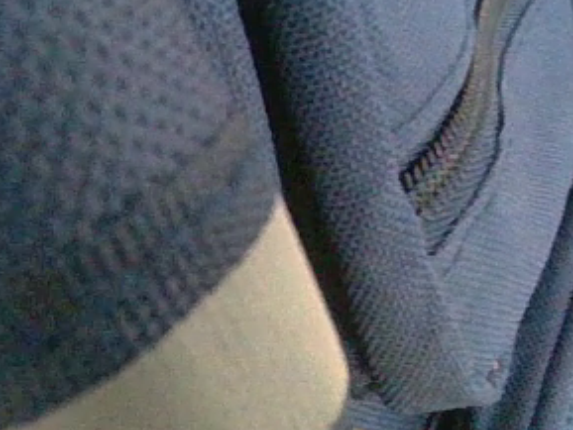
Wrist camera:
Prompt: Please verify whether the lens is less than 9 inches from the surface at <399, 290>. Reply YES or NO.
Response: YES

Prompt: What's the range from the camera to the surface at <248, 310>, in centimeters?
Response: 5.3

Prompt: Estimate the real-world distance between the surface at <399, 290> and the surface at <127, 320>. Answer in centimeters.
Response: 6.4

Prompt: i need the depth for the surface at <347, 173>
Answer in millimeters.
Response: 97

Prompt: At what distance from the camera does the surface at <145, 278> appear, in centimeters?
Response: 4.8

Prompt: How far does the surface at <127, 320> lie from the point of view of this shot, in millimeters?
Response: 48

